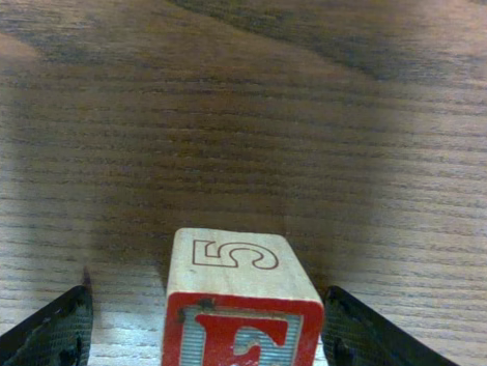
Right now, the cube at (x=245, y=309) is 3.6 cm from the gripper tips.
